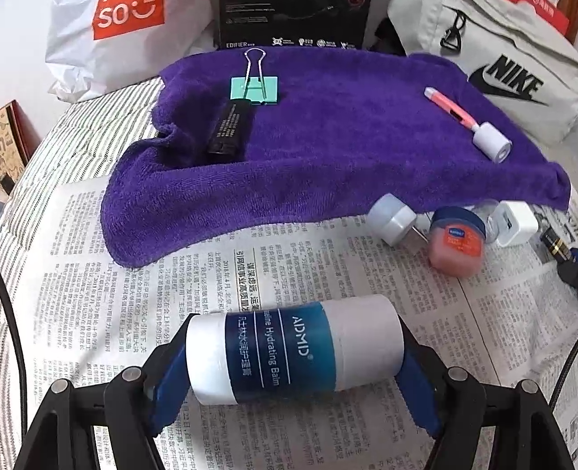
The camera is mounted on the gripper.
### Could you estimate how far the pink pen @ [451, 107] is from the camera? Report lengths in inches.
9.7 inches or so.

### Compute the depth of the green binder clip @ [255, 87] in camera coordinates. Report lengths in inches.
8.6 inches from the camera.

### please estimate depth for the purple towel @ [343, 136]
Report lengths in inches.
Looks like 7.9 inches.

